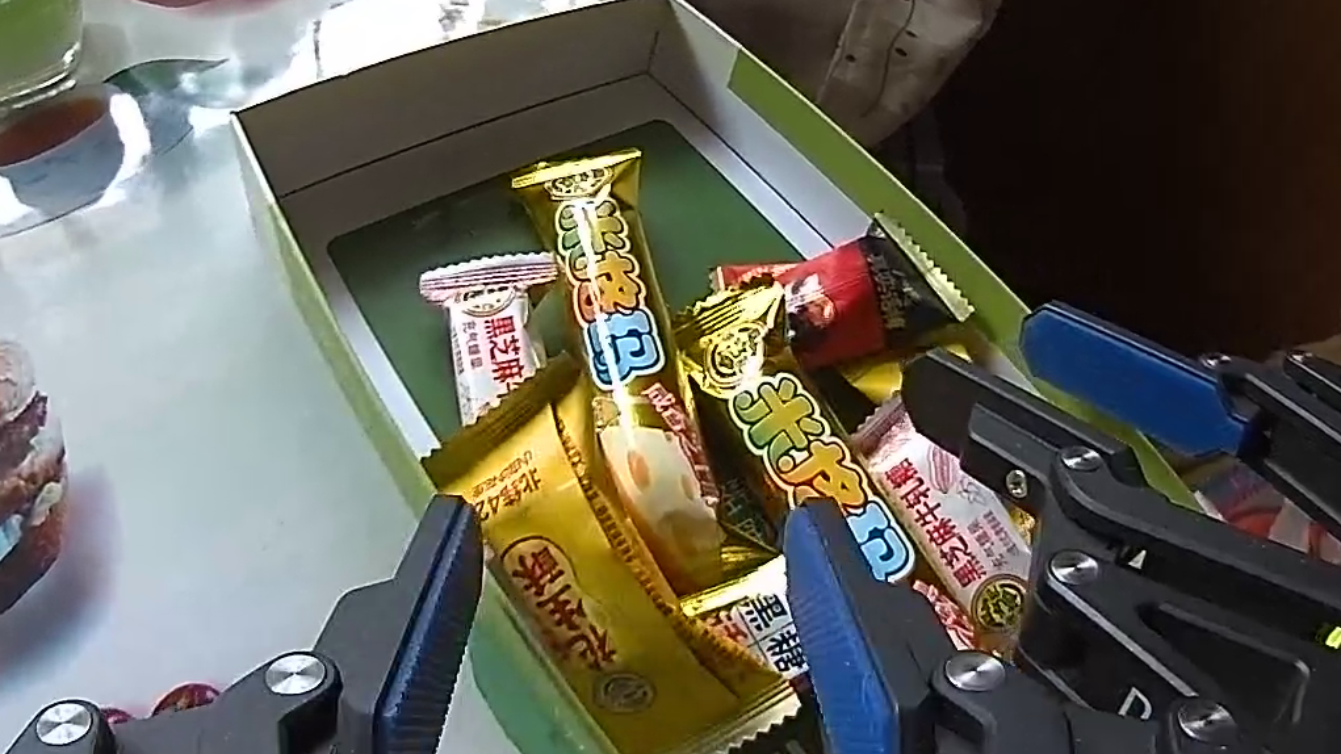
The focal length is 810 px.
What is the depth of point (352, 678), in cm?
7.7
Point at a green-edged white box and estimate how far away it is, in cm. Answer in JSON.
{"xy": [380, 168], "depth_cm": 22.6}
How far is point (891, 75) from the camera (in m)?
0.555
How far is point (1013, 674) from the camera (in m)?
0.074
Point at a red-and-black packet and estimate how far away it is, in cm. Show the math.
Location: (876, 293)
Edge pixels: (828, 251), (859, 357)
Size in the image = √((859 - 828)² + (357 - 251)²) = 110 px
Physical size ≈ 2.8 cm
Depth = focal length × physical size / size in the image = 810 × 2.8 / 110 = 20.6 cm
